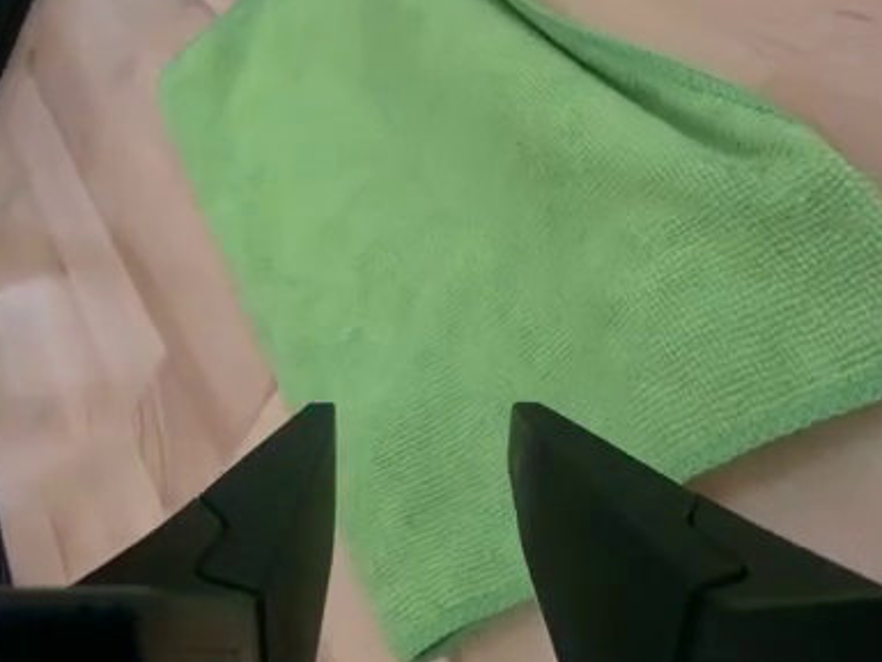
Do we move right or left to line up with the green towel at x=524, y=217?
Right.

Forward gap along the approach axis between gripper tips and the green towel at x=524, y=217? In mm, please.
133 millimetres.

